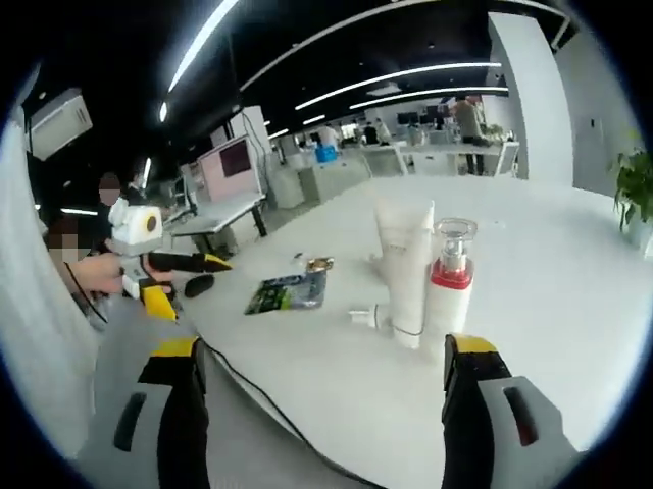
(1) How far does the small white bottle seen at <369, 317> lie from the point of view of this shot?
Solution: 0.28 metres.
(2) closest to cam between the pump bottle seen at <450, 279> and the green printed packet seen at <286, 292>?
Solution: The pump bottle is closest.
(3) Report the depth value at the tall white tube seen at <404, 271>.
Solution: The depth is 0.19 metres.
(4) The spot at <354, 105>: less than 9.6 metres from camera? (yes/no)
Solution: yes
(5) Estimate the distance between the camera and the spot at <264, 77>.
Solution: The spot at <264, 77> sits about 3.14 metres away.
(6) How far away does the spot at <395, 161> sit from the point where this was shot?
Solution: The camera is 1.90 metres from the spot at <395, 161>.
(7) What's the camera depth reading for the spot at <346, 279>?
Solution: I'd estimate 0.42 metres.
